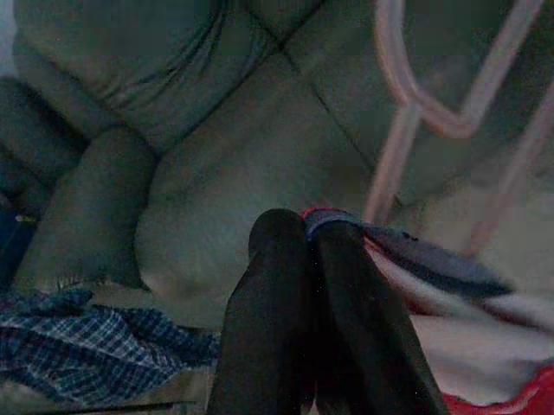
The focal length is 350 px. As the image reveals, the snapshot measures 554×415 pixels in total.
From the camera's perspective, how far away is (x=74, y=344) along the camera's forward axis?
47.5 cm

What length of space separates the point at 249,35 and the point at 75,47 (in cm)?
42.9

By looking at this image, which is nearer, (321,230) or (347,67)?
(321,230)

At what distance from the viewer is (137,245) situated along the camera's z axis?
74.5cm

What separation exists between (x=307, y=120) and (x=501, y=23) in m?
0.286

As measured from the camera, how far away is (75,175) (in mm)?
908

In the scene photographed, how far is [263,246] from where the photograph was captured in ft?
0.242

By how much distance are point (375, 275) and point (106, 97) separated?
3.405 ft

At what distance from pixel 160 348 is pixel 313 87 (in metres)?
0.482

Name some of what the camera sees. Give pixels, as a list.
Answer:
- hanger (407,96)

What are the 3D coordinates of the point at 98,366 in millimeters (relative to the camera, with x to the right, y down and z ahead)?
(-257, 227, 500)

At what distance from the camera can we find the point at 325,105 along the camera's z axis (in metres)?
0.566

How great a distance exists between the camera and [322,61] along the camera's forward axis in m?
0.637

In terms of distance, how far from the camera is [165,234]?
696 mm

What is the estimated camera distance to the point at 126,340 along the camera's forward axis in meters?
0.454

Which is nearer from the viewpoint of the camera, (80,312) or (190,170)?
(80,312)

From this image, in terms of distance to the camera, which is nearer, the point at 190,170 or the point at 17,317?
the point at 17,317

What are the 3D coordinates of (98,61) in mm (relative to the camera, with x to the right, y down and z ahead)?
(-451, -365, 875)
